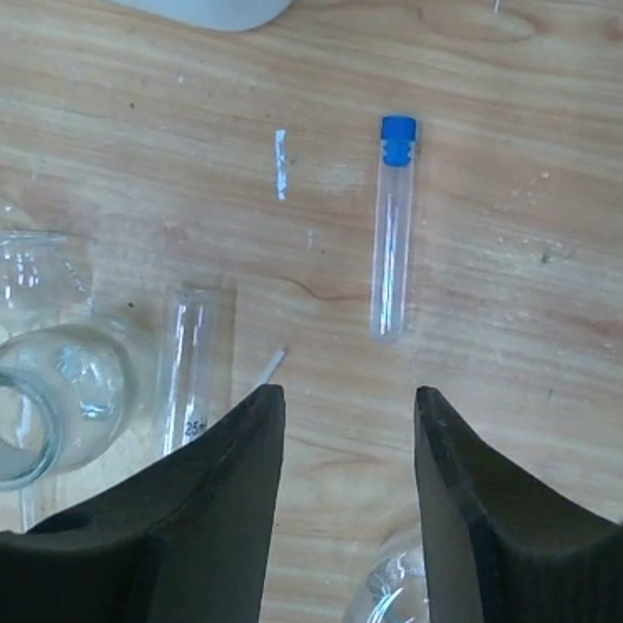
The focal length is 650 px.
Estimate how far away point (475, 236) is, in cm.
25.2
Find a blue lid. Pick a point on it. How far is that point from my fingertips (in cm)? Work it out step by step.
Where the fingertips would meet: pixel (347, 402), depth ≈ 14.9 cm
Blue lid: pixel (398, 127), depth ≈ 23.6 cm
Ahead = object depth - fingertip depth = 23.6 - 14.9 = 8.7 cm
Right of the fingertips ≈ 1.5 cm
Down from the fingertips ≈ -8.8 cm
Distance = sqrt(ahead^2 + right^2 + down^2) = sqrt(8.7^2 + 1.5^2 + (-8.8)^2) = 12.5 cm
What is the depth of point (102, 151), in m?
0.242
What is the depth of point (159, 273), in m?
0.249
